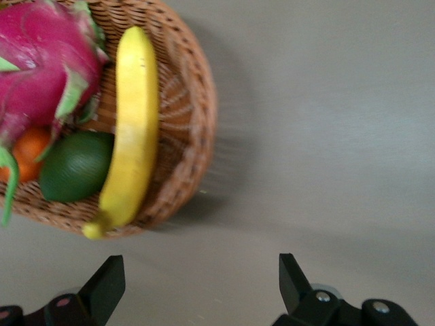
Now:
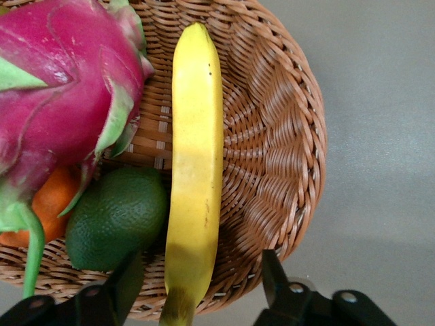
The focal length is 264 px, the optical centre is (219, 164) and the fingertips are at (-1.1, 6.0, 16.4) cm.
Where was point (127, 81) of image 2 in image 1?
[81, 68]
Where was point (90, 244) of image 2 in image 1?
[54, 182]
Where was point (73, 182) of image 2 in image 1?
[45, 138]
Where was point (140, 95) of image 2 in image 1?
[97, 77]
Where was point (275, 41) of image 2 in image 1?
[185, 46]
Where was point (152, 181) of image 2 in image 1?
[102, 142]
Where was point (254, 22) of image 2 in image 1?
[171, 30]
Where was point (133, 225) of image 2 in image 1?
[84, 172]
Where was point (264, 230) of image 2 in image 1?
[177, 181]
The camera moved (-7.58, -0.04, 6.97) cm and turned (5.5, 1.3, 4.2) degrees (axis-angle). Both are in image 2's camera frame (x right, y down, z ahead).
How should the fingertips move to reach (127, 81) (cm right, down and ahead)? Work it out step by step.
In image 1: (81, 68)
Lens distortion: small
Without the rotation = (81, 68) rotated by (-5.5, -1.3, -4.2) degrees = (72, 105)
Shift in x = 72 - 127 = -55 px
Pixels from centre = 72 - 219 = -147 px
Depth = (focal length · move right - pixels from centre · move ahead) / shift = (264 · (-7.58) - (-147) · 6.97) / (-55) = (-2001.12 - (-1024.59)) / (-55) = -976.53 / (-55) = 17.8 cm
Right of the camera = (x - centre x) · depth / focal length = (127 - 219) · 17.8 / 264 = -6.2 cm
Down from the camera = (y - centre y) · depth / focal length = (81 - 164) · 17.8 / 264 = -5.6 cm
From the fingertips = (right, down, depth) - fingertips = (-6.2, -5.6, 17.8) - (-1.1, 6.0, 16.4) = (-5.1, -11.6, 1.4) cm
Would the fingertips close on that exact spot? no
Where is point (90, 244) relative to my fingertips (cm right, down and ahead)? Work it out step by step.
In image 1: (54, 182)
Lens distortion: small
Without the rotation = (54, 182) rotated by (-5.5, -1.3, -4.2) degrees = (46, 221)
Shift in x = 46 - 90 = -44 px
Pixels from centre = 46 - 219 = -173 px
Depth = (focal length · move right - pixels from centre · move ahead) / shift = (264 · (-7.58) - (-173) · 6.97) / (-44) = (-2001.12 - (-1205.81)) / (-44) = -795.31 / (-44) = 18.1 cm
Right of the camera = (x - centre x) · depth / focal length = (90 - 219) · 18.1 / 264 = -8.8 cm
Down from the camera = (y - centre y) · depth / focal length = (244 - 164) · 18.1 / 264 = 5.5 cm
From the fingertips = (right, down, depth) - fingertips = (-8.8, 5.5, 18.1) - (-1.1, 6.0, 16.4) = (-7.7, -0.5, 1.7) cm
Would the fingertips close on that exact spot? no
